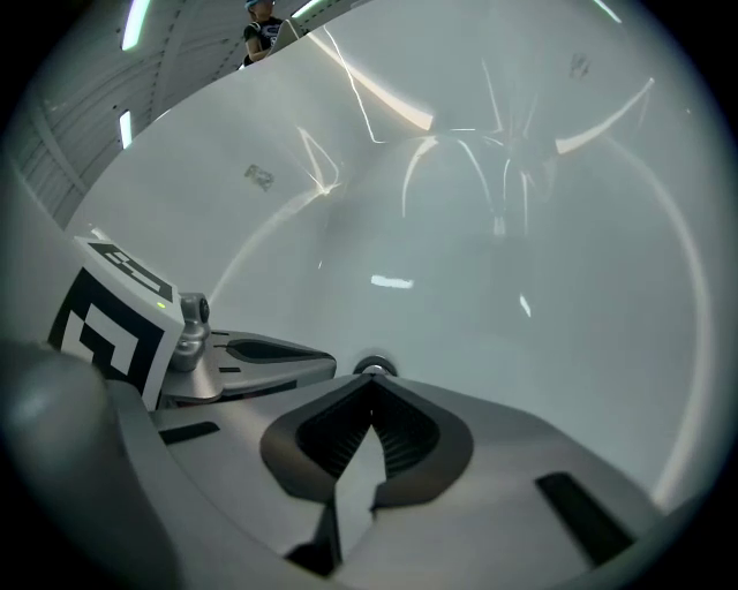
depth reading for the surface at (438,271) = 23.3 cm
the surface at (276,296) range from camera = 28.2 cm
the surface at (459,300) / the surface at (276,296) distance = 28.6 cm
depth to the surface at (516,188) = 21.1 cm
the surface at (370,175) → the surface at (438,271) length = 35.8 cm
